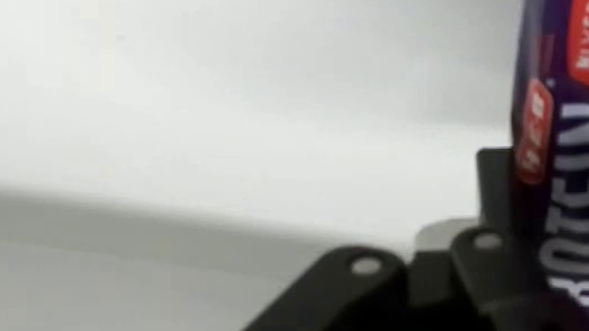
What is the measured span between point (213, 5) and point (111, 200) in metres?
0.175

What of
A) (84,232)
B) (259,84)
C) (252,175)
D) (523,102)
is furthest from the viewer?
(84,232)

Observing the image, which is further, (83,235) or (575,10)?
(83,235)

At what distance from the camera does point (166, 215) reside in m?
0.394

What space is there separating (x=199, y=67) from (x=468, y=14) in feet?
0.307

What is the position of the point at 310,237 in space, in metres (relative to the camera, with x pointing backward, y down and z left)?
(-0.390, 0.033, -0.008)

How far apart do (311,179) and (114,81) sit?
0.085 meters

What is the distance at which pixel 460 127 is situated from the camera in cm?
27.3

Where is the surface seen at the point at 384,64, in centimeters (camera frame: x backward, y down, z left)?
(-24.9, -3.1, -2.7)

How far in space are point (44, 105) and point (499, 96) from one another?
165 millimetres

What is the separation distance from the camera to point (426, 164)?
0.304m

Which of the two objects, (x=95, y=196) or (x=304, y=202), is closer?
(x=304, y=202)

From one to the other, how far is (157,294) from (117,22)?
0.220 metres

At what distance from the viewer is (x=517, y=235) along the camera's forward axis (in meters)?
0.136

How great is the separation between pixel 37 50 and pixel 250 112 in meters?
0.069

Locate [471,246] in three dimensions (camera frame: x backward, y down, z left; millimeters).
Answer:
(-124, 12, -27)

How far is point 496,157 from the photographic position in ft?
0.506

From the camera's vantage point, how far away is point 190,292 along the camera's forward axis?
446 mm

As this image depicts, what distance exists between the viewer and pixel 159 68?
0.910ft

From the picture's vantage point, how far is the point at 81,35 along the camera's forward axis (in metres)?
0.266

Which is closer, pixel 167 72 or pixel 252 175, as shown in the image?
pixel 167 72

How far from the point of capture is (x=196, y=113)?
0.301 metres

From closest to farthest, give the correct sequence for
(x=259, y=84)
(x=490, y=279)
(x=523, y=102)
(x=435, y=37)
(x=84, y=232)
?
(x=490, y=279), (x=523, y=102), (x=435, y=37), (x=259, y=84), (x=84, y=232)
